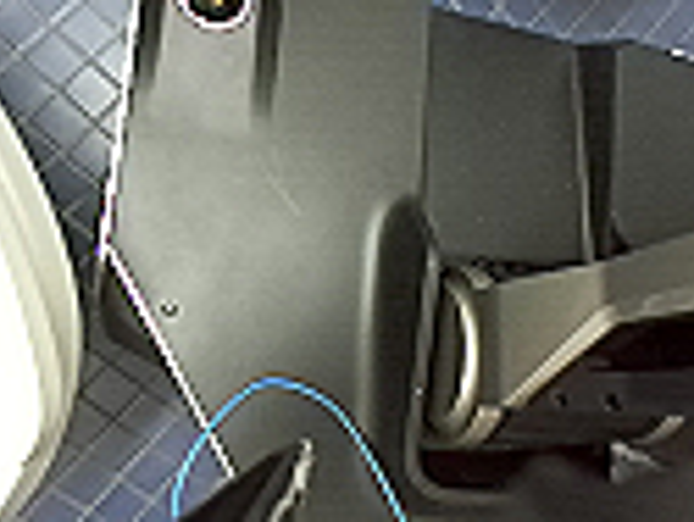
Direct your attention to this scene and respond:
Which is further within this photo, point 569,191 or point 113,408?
point 113,408

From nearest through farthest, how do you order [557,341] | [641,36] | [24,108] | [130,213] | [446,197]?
[557,341], [130,213], [446,197], [24,108], [641,36]

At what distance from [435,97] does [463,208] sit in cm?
10.3

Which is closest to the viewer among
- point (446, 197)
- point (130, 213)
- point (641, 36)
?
point (130, 213)

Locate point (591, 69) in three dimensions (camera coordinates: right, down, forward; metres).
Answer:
(0.240, -0.188, 0.478)

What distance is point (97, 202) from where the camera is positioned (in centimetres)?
61.4

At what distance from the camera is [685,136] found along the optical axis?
0.464 m

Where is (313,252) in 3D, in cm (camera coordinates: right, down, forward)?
(-2.4, -0.6, 36.9)

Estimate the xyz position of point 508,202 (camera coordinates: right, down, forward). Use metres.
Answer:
(0.146, -0.053, 0.445)

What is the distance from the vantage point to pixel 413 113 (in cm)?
40.2

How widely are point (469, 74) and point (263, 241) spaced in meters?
0.251

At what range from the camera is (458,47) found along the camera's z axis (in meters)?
0.457

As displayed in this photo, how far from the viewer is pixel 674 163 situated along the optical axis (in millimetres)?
458

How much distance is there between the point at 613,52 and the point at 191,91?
38.2cm

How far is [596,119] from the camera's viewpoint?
18.26 inches

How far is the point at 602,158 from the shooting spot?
452 millimetres

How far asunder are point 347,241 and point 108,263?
16.4 centimetres

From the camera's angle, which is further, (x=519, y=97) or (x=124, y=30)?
(x=124, y=30)

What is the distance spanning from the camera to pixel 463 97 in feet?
1.478

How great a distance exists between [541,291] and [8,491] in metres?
0.279

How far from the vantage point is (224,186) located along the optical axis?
360mm

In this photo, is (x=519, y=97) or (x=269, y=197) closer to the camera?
(x=269, y=197)

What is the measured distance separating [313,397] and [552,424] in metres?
0.165
